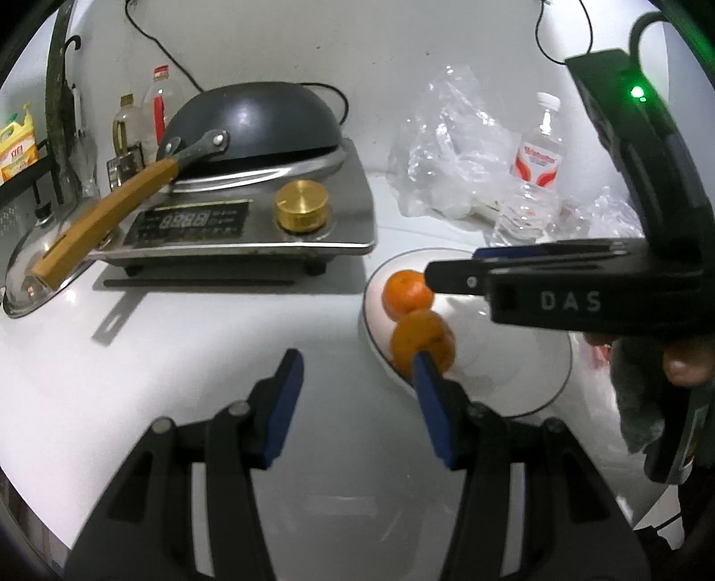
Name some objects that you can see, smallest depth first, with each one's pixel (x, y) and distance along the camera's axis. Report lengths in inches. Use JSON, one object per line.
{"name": "orange fruit", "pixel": [418, 331], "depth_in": 6.1}
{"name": "white plate", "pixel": [515, 371], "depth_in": 7.0}
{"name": "orange fruit", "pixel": [405, 292], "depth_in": 7.7}
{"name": "silver induction cooker", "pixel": [202, 221], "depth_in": 7.7}
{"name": "clear plastic bottle", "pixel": [526, 212], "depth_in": 10.7}
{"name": "clear plastic bag", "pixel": [450, 157], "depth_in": 12.4}

